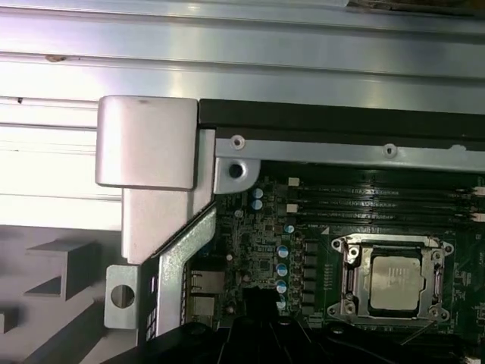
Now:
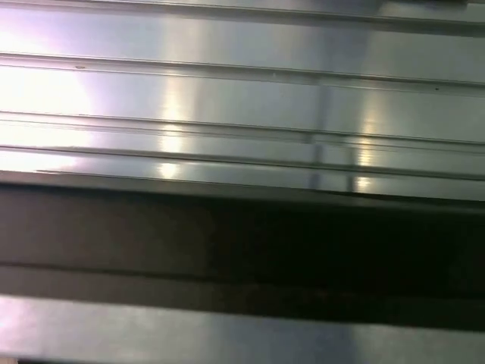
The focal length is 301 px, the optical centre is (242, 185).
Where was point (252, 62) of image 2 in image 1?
[356, 67]
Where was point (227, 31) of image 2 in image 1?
[337, 44]
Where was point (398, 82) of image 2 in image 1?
[464, 80]
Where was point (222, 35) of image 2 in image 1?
[333, 47]
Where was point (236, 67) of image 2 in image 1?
[344, 71]
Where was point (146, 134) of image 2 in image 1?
hidden
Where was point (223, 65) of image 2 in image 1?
[334, 70]
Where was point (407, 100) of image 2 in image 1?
[470, 94]
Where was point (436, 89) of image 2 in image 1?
out of view
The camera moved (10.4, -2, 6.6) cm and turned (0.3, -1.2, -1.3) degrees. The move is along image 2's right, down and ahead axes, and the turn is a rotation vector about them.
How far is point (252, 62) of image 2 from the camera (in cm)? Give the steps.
Match in image 1: (356, 67)
Lens distortion: small
Without the rotation = (356, 67) rotated by (-0.3, 1.2, 1.3) degrees = (366, 71)
Parallax in x = 366 - 252 = 114 px
Pixels from centre = 366 - 242 = 124 px
Depth = (focal length × move right - pixels from centre × move ahead) / parallax = (301 × 10.4 - 124 × 6.6) / 114 = (3130.4 - 818.4) / 114 = 2312 / 114 = 20.3 cm
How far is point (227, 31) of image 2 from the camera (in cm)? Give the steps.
Match in image 1: (337, 44)
Lens distortion: small
Without the rotation = (337, 44) rotated by (-0.3, 1.2, 1.3) degrees = (347, 47)
Parallax in x = 347 - 227 = 120 px
Pixels from centre = 347 - 242 = 105 px
Depth = (focal length × move right - pixels from centre × move ahead) / parallax = (301 × 10.4 - 105 × 6.6) / 120 = (3130.4 - 693) / 120 = 2437.4 / 120 = 20.3 cm
